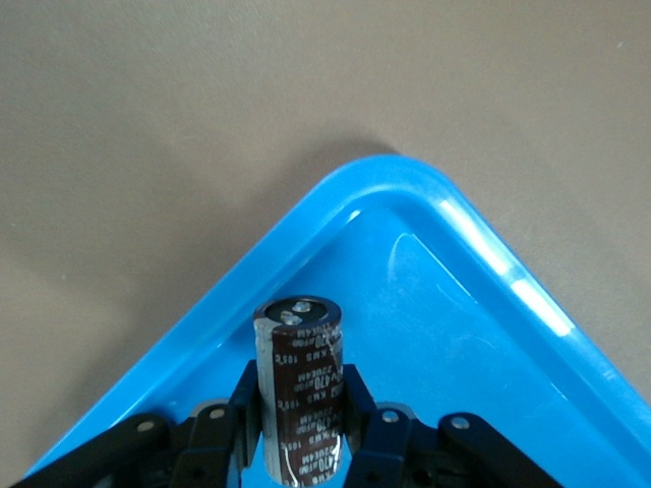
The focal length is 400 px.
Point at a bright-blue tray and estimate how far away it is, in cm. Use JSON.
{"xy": [448, 306], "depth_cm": 19.0}
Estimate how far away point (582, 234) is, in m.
0.186
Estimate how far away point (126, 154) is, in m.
0.176
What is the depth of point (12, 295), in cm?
19.3
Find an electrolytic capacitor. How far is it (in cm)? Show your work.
Position in the image: (298, 380)
Endpoints: (261, 393), (342, 389)
Size in pixels = √((342 - 261)² + (393 - 389)²) = 81 px
True size ≈ 2.7 cm
Distance from the camera = focal length · true size / size in pixels = 400 · 2.7 / 81 = 13.3 cm
